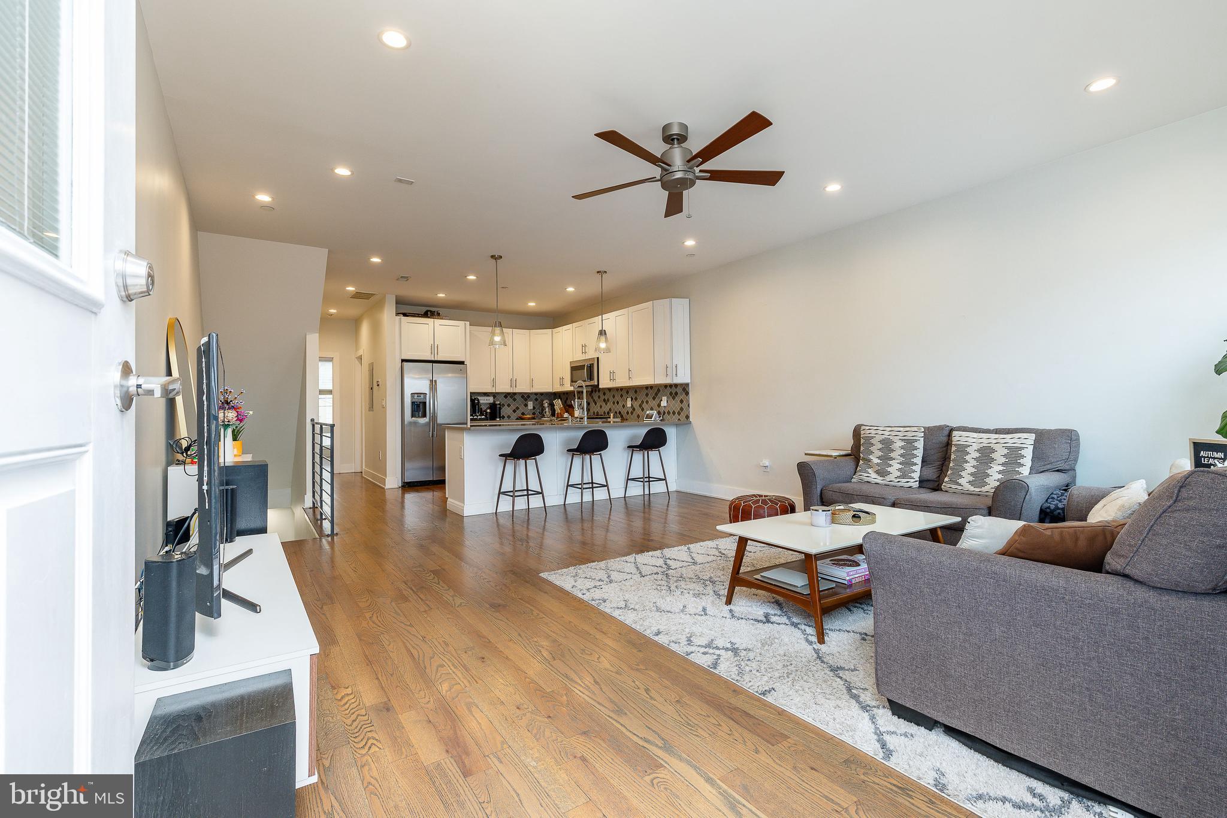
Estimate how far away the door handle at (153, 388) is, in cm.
68.1
